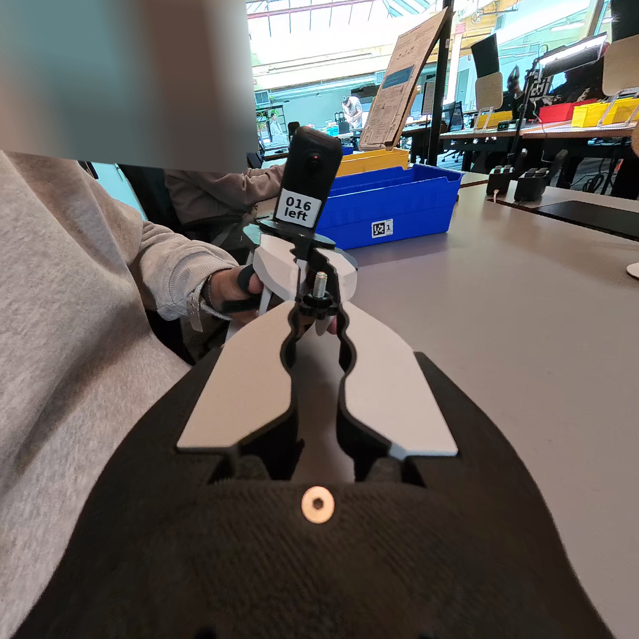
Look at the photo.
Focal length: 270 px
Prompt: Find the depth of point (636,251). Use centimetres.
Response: 37.2cm.

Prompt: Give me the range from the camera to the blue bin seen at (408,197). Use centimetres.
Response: 46.8cm.

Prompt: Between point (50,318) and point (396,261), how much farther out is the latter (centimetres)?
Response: 27.2cm.

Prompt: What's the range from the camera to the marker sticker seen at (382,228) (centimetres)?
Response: 50.3cm.

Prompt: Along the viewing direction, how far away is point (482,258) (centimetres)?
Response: 42.0cm.

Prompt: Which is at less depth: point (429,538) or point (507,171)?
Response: Point (429,538).

